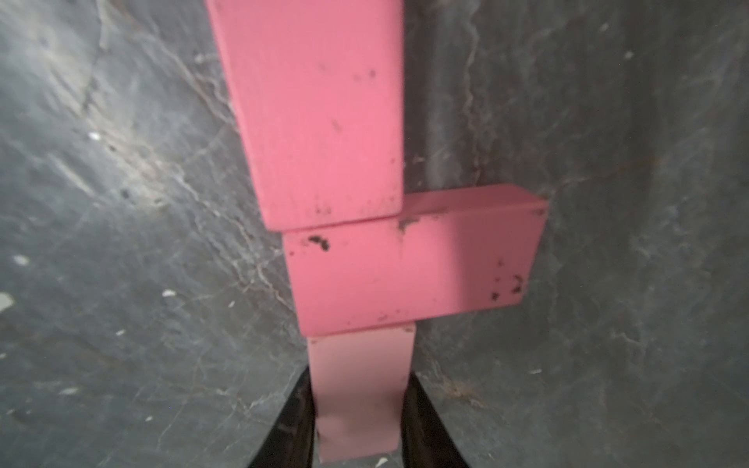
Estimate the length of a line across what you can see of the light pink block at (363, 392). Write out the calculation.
Actual span ≈ 2.8 cm
Opposite edges: (314, 398), (405, 388)
Span in the image = sqrt((405 - 314)^2 + (398 - 388)^2) = 92 px
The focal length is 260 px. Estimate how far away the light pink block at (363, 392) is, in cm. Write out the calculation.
Distance from the camera = focal length * actual span / span in the image = 260 * 2.8 / 92 = 7.9 cm
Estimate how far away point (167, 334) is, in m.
0.077
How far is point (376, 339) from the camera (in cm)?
7.0
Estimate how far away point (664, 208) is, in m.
0.086
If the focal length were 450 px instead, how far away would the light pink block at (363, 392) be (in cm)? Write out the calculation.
Distance from the camera = focal length * actual span / span in the image = 450 * 2.8 / 92 = 13.7 cm
